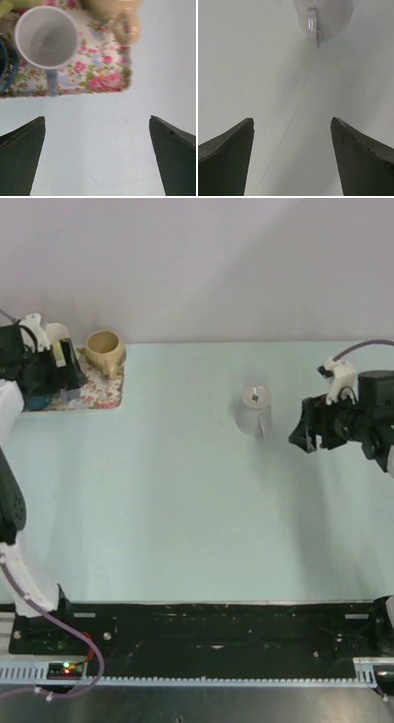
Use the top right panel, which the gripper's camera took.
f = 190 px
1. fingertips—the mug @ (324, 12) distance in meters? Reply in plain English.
From the fingertips, the distance to the mug @ (324, 12) comes to 0.159m.
